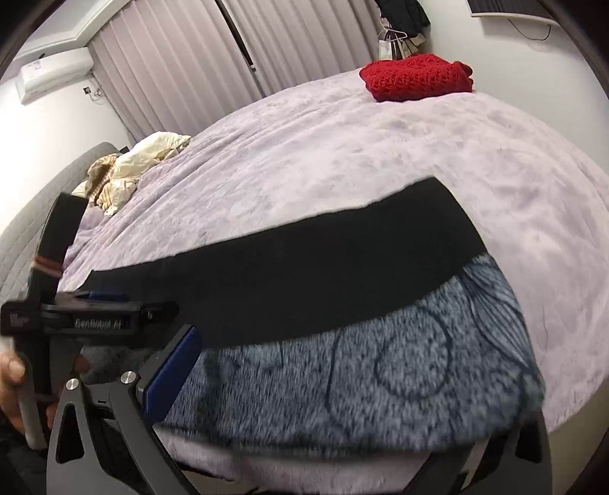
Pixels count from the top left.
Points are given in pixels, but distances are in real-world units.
What's the as-the-crow-flies distance from the spot at pixel <346, 286> to the spot at pixel <265, 85>? No need to be exact. Tell me briefly.
=> Roughly 187 centimetres in a straight line.
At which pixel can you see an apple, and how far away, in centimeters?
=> I can't answer that: there isn't an apple in the photo.
Compute the depth of the spot at pixel <407, 345> in camera coordinates. No need to be exact. Answer in a sentence.
=> Its depth is about 9 centimetres.
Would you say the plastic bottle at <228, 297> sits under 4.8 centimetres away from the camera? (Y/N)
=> This image doesn't seem to have a plastic bottle in it.
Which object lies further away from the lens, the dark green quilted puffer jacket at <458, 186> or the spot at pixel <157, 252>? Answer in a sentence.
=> No dark green quilted puffer jacket in view, so I can't say.
